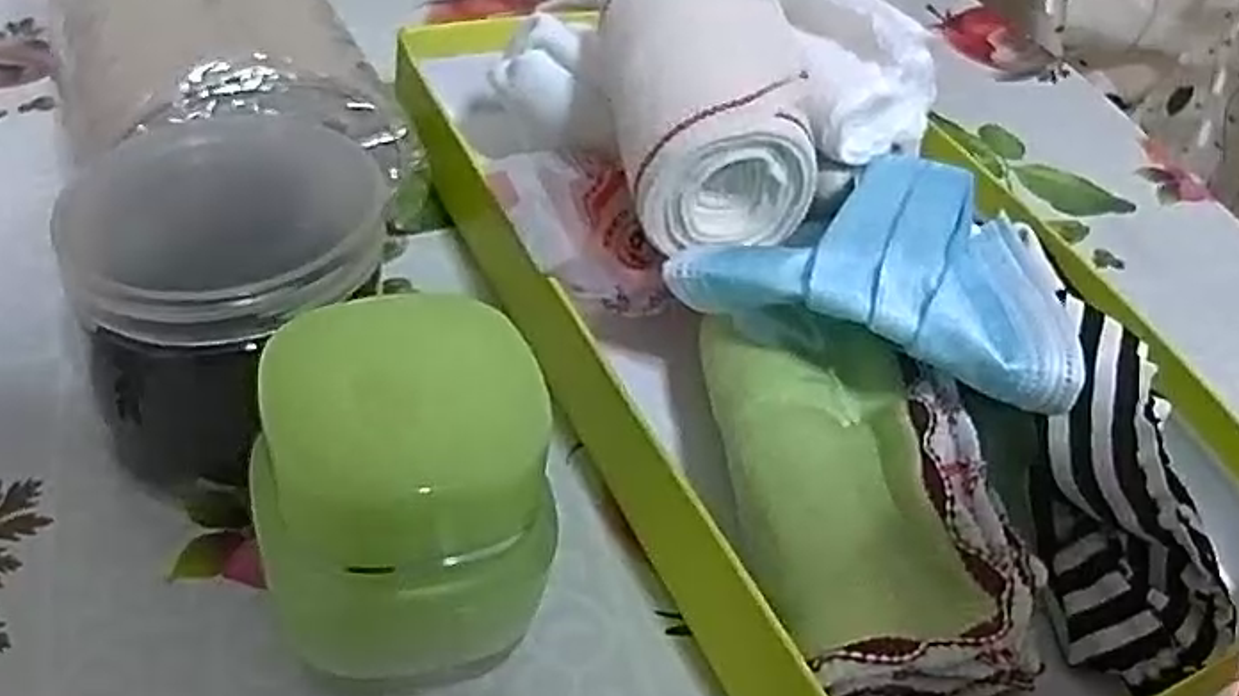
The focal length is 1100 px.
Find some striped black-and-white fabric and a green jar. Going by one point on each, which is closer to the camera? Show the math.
Striped black-and-white fabric: at (1136, 602), depth ≈ 20.9 cm
Green jar: at (404, 513), depth ≈ 16.9 cm
Depths: 16.9 < 20.9
Closer to the camera: green jar
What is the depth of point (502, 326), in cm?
19.2
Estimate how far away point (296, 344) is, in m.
0.18
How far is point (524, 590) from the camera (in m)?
0.20
